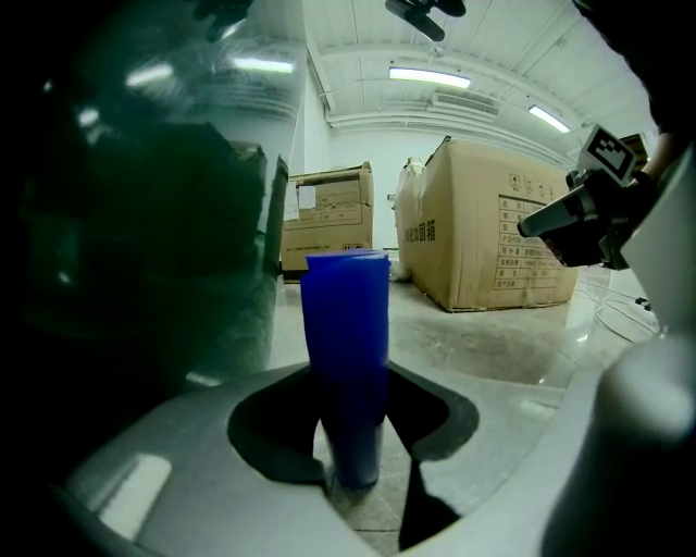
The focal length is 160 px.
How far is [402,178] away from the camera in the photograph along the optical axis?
752mm

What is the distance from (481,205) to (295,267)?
2.409ft

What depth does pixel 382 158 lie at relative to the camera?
2497 millimetres

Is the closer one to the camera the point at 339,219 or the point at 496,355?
the point at 496,355

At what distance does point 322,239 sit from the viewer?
28.03 inches

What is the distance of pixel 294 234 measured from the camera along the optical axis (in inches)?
28.56

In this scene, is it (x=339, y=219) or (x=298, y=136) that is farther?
(x=298, y=136)

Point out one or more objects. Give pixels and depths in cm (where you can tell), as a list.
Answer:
- bottle (346, 358)
- smaller box (325, 217): 68.4 cm

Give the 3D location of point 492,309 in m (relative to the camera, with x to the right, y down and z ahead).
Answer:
(0.376, 0.077, 0.351)

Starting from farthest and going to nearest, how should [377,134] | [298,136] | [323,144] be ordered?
1. [377,134]
2. [323,144]
3. [298,136]

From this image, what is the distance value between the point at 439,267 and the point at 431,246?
7.5cm

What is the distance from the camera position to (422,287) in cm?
55.8

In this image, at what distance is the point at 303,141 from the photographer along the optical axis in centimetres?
137.6

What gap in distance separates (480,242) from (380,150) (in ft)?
10.184

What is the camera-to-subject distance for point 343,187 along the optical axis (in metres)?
0.634

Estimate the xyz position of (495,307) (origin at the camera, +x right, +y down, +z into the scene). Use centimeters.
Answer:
(38.6, 7.2, 34.9)

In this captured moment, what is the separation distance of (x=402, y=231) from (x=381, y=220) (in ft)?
7.025

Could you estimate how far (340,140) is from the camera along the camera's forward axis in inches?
97.83
